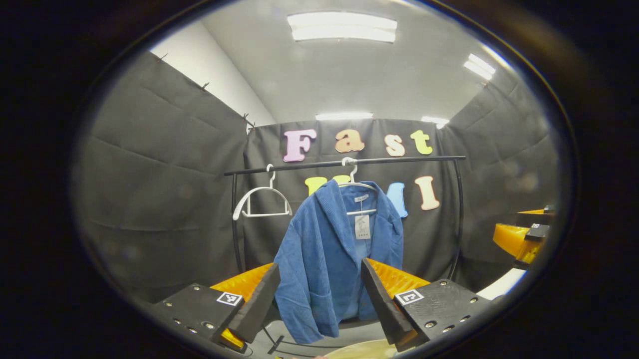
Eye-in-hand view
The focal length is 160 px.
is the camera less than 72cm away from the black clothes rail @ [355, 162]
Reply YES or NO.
YES
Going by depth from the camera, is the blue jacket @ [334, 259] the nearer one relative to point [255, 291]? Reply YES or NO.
NO
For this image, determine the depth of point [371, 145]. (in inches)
It's about 47.8in away.
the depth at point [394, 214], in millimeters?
The camera is 520mm from point [394, 214].
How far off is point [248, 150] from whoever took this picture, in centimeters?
The depth is 132.9cm.
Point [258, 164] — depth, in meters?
About 1.280m from the camera.
